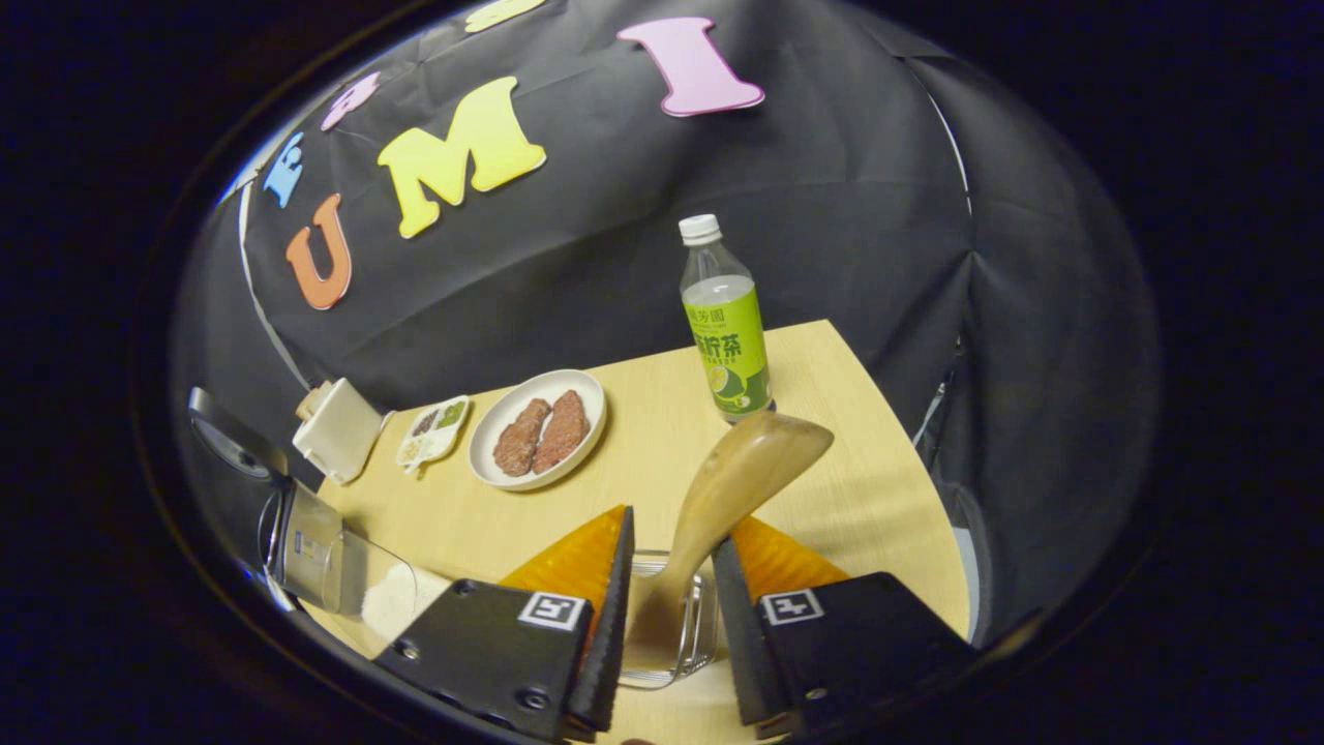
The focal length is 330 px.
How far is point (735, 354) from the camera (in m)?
0.279
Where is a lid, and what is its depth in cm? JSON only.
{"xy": [700, 231], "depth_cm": 22.9}
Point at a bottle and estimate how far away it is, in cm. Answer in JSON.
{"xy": [719, 298], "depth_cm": 25.1}
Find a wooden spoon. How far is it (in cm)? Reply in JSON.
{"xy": [774, 443], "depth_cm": 8.7}
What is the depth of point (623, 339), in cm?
64.7
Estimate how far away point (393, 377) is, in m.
0.653
